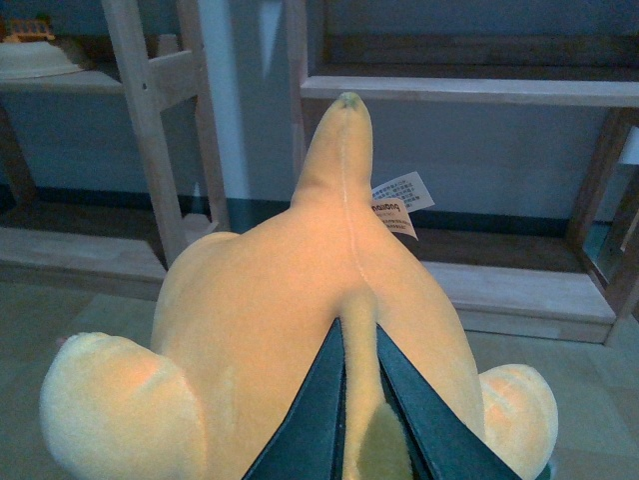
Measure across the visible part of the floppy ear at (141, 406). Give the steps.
Physical size ≈ 4.6 cm
Edge pixels: (41, 406), (198, 406)
Size in the image = 198 - 41 = 157 px
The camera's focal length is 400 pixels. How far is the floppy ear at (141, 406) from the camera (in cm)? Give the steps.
Distance from the camera = focal length × physical size / size in the image = 400 × 4.6 / 157 = 11.7 cm
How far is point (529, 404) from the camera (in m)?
0.155
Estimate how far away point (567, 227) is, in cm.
101.6
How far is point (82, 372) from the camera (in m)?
0.121
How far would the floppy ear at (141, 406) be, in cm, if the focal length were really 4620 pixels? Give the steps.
Distance from the camera = focal length × physical size / size in the image = 4620 × 4.6 / 157 = 135.4 cm
